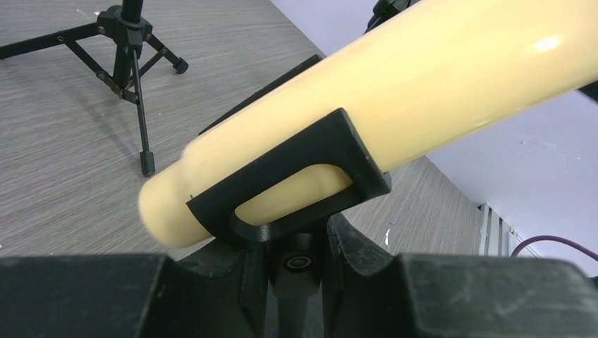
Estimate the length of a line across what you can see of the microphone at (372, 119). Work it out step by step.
Actual size ≈ 2.9 cm
Edge pixels: (342, 49), (394, 168)
Size in pixels = √((394 - 342)² + (168 - 49)²) = 130 px
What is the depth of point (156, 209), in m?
0.08
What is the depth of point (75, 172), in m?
0.24
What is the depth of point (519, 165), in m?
0.57
